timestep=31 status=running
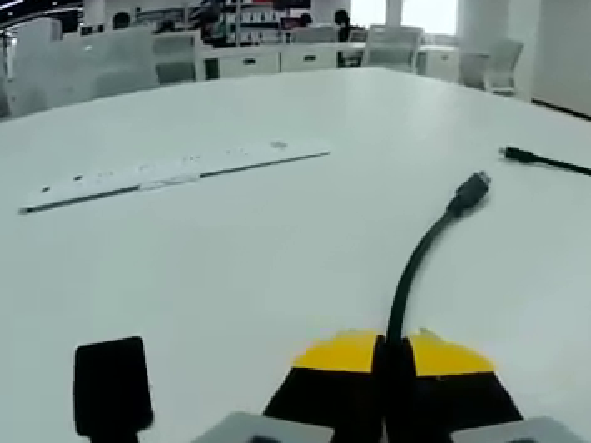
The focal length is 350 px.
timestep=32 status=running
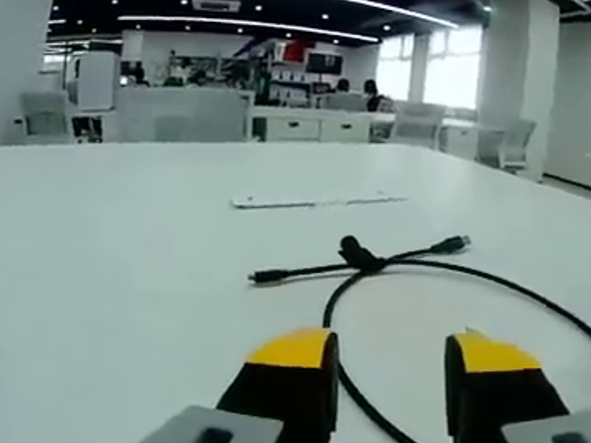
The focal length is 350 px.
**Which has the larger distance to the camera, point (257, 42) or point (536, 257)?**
Point (257, 42)

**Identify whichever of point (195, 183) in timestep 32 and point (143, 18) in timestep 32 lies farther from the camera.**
Point (143, 18) in timestep 32

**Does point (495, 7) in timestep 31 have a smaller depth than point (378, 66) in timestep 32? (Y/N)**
Y

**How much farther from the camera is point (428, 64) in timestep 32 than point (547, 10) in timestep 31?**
223.4 cm

